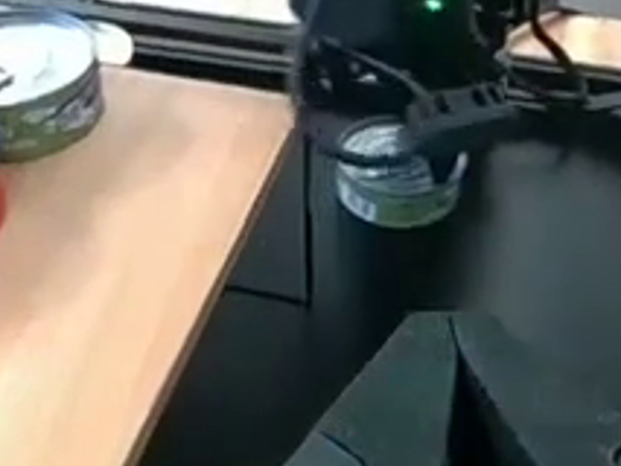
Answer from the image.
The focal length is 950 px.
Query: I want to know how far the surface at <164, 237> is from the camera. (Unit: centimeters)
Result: 41.3 centimeters
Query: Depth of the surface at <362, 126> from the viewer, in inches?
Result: 21.0 inches
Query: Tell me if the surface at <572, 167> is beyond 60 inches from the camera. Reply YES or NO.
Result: NO
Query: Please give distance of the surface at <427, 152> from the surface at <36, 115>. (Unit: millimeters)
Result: 200 millimeters
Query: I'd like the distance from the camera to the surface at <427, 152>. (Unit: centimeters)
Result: 50.5 centimeters
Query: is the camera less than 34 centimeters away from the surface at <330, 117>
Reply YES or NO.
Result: NO
